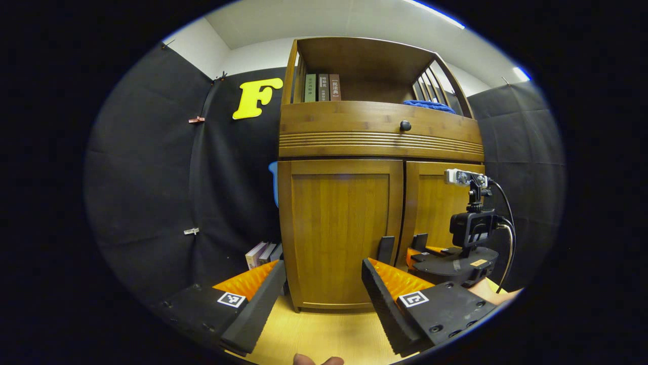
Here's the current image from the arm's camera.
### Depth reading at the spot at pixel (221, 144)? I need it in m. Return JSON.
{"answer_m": 0.783}

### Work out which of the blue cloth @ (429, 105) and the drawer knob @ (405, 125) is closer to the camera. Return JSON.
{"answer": "drawer knob"}

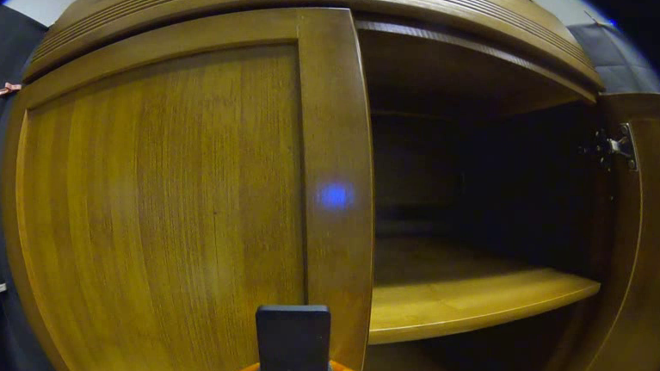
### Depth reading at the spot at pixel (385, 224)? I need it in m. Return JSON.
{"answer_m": 0.484}

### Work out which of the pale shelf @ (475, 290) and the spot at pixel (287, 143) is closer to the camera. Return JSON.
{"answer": "spot at pixel (287, 143)"}

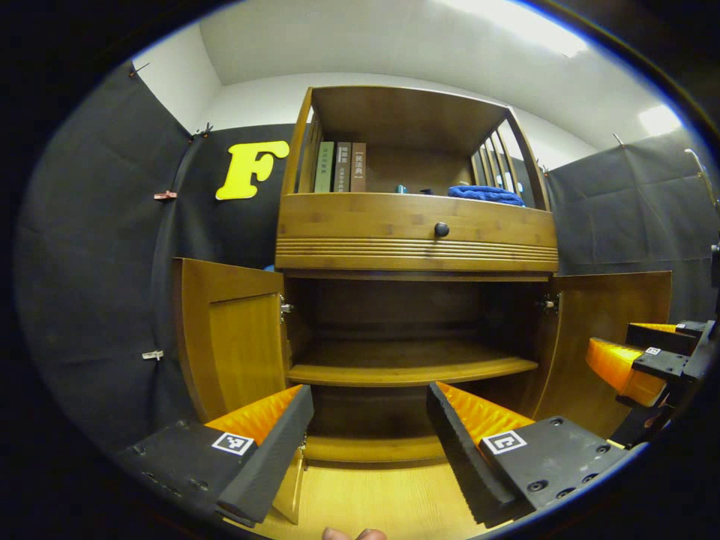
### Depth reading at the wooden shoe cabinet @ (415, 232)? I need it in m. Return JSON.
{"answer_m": 0.403}

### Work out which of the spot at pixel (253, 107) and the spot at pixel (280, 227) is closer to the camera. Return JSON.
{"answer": "spot at pixel (280, 227)"}

